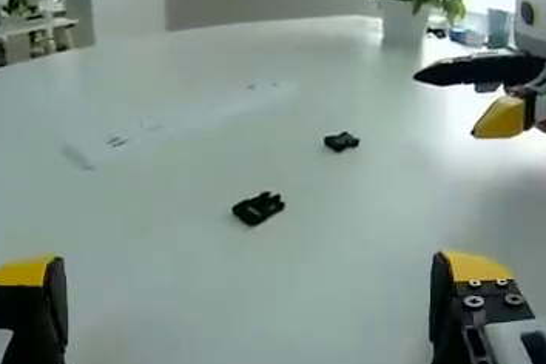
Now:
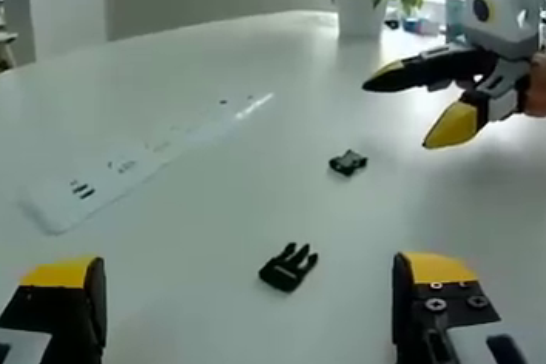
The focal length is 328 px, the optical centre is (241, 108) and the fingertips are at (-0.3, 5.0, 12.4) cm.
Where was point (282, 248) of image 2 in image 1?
[257, 194]
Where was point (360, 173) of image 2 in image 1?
[350, 152]
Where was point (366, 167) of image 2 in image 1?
[357, 148]
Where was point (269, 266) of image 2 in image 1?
[241, 205]
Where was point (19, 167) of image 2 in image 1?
[66, 123]
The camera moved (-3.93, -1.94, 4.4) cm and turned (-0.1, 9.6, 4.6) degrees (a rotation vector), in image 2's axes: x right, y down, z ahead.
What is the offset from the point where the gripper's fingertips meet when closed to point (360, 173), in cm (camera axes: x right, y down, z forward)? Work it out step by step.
Same point in image 1: (350, 152)
Lens distortion: small
Corrected for the turn = (350, 152) rotated by (0.1, -9.6, -4.6) degrees = (295, 143)
Disparity in x = 295 − 360 = -65 px
Pixels from centre = 295 − 241 = 54 px
Depth = (focal length × move right − pixels from centre × move ahead) ÷ disparity = (328 × (-3.93) − 54 × 4.4) ÷ (-65) = (-1289.04 − 237.6) ÷ (-65) = -1526.64 ÷ (-65) = 23.5 cm
Right of the camera ≈ 9.0 cm
Down from the camera ≈ 5.0 cm
Offset = (right, down, depth) − fingertips = (9.0, 5.0, 23.5) − (-0.3, 5.0, 12.4) = (9.3, 0.0, 11.1) cm
Would closing now pinch that exact spot? no
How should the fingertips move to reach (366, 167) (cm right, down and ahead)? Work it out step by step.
Same point in image 1: (357, 148)
Lens distortion: small
Corrected for the turn = (357, 148) rotated by (0.1, -9.6, -4.6) degrees = (301, 139)
Disparity in x = 301 − 366 = -65 px
Pixels from centre = 301 − 241 = 60 px
Depth = (focal length × move right − pixels from centre × move ahead) ÷ disparity = (328 × (-3.93) − 60 × 4.4) ÷ (-65) = (-1289.04 − 264) ÷ (-65) = -1553.04 ÷ (-65) = 23.9 cm
Right of the camera ≈ 9.6 cm
Down from the camera ≈ 4.6 cm
Offset = (right, down, depth) − fingertips = (9.6, 4.6, 23.9) − (-0.3, 5.0, 12.4) = (9.9, -0.4, 11.5) cm
Would closing now pinch that exact spot? no
